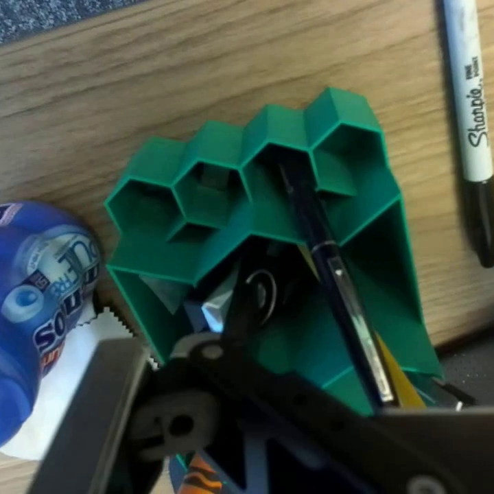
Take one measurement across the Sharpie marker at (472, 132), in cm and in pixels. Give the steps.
Physical size ≈ 1.3 cm
Edge pixels: (454, 135), (488, 131)
Size in the image = √((488 - 454)² + (135 - 131)²) = 34 px
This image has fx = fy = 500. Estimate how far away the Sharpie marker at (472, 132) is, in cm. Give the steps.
Distance = focal length × physical size / size in the image = 500 × 1.3 / 34 = 19.1 cm
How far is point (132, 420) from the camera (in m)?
0.10
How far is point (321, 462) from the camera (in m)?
0.08
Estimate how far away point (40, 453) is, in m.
0.28
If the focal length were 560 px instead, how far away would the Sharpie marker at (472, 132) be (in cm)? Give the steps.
Distance = focal length × physical size / size in the image = 560 × 1.3 / 34 = 21.4 cm
